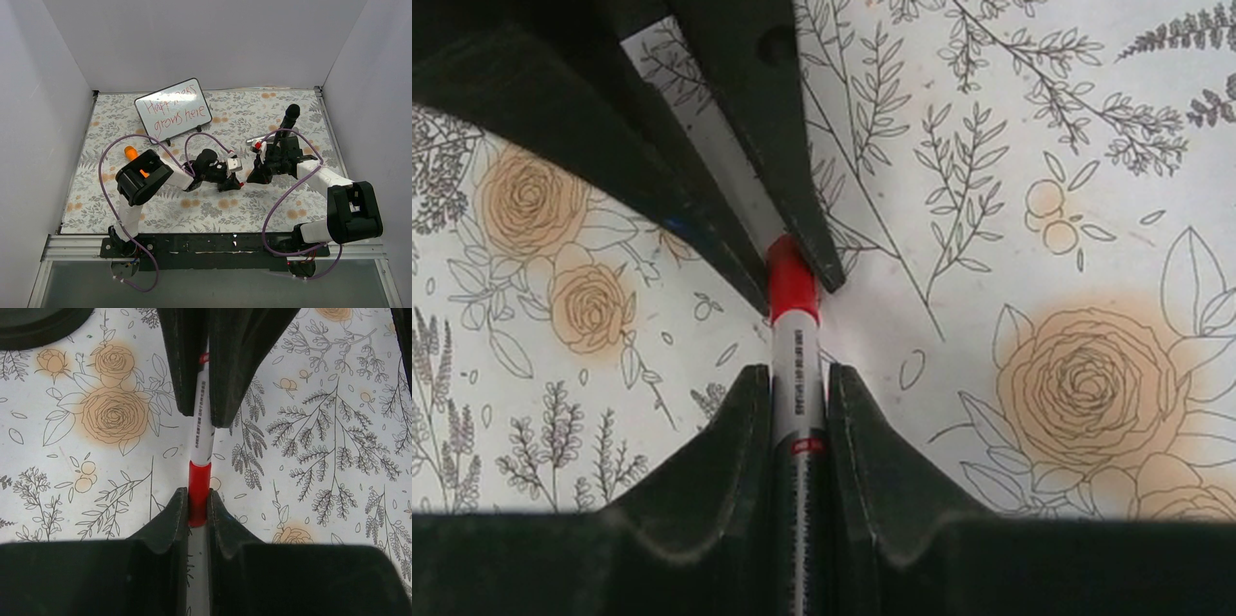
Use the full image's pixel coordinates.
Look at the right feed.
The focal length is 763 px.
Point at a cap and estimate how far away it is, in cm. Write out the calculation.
Pixel: (793, 282)
Endpoints: (769, 281), (816, 278)
Apparent size = sqrt((816 - 769)**2 + (281 - 278)**2) = 47 px
True size ~ 1.1 cm
Distance from the camera = focal length * true size / apparent size = 763 * 1.1 / 47 = 17.9 cm
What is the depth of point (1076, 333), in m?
0.18
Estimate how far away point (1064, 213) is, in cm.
18.8
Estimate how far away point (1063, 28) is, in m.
0.19
